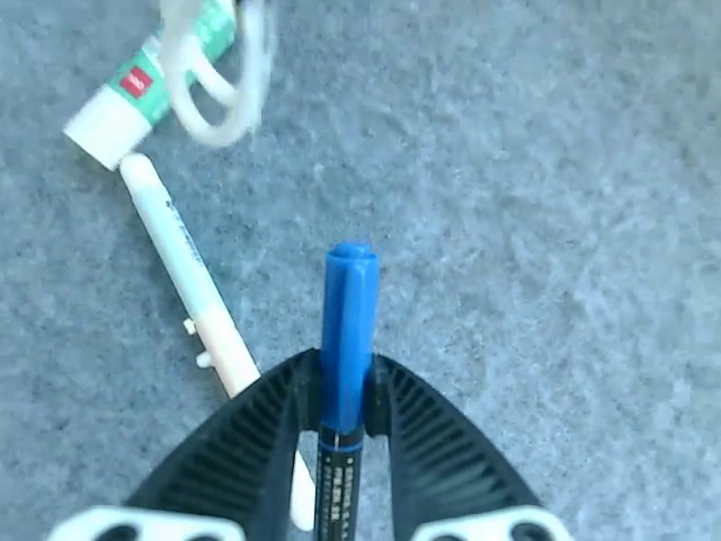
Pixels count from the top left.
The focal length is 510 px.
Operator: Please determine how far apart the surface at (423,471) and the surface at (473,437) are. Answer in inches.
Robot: 0.5
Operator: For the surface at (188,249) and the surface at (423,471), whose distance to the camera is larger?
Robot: surface at (188,249)
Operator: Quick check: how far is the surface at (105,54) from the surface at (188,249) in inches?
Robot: 3.4
